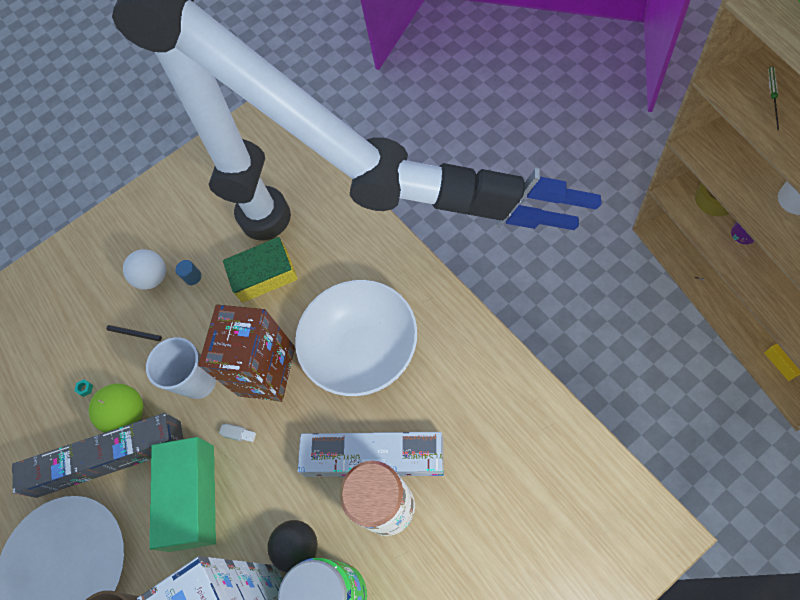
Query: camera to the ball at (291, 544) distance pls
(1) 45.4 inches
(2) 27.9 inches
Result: 2
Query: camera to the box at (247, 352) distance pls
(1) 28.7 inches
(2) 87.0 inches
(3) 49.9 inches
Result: 1
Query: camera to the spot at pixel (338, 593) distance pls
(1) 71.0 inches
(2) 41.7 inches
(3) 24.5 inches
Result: 3
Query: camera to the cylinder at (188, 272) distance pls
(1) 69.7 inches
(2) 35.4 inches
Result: 2
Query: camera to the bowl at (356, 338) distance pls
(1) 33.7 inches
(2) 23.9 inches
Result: 1
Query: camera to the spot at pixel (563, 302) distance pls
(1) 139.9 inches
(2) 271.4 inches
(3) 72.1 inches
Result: 3
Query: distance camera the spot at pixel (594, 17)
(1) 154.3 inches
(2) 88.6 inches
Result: 2
